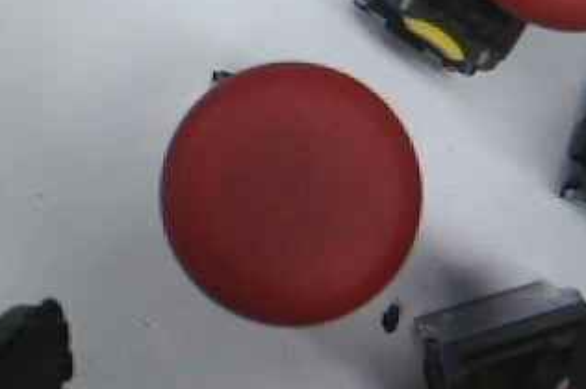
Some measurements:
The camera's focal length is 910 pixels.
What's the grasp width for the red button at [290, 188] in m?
0.038 meters
